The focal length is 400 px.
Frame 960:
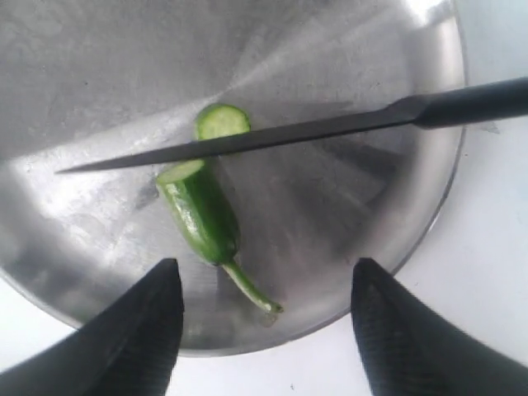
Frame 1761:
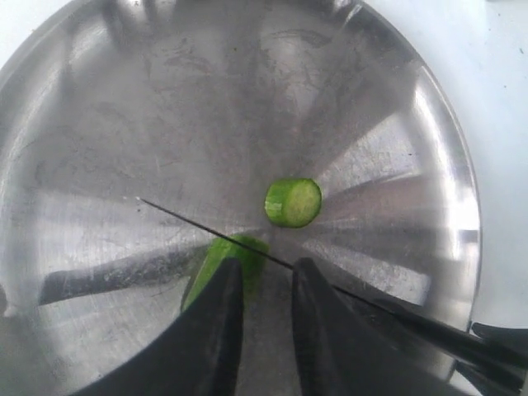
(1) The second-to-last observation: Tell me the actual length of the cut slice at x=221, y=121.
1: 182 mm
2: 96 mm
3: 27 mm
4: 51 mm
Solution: 3
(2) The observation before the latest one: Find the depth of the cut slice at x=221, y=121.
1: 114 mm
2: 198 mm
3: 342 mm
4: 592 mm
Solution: 2
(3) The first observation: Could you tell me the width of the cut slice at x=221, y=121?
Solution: 17 mm
